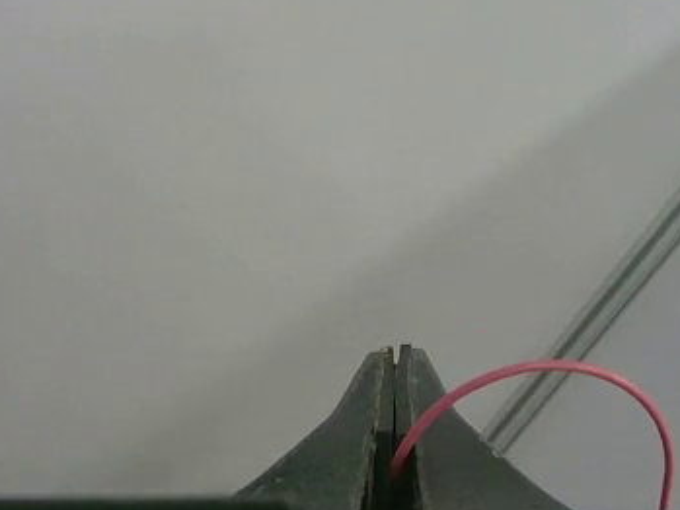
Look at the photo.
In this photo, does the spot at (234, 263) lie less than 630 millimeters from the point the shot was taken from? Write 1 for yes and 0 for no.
1
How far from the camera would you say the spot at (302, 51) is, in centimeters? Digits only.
39.6
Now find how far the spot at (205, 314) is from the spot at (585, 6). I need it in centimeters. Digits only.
31.6
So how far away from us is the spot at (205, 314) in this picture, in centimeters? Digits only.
48.0
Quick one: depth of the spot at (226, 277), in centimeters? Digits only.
47.1
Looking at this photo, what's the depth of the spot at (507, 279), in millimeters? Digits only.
658
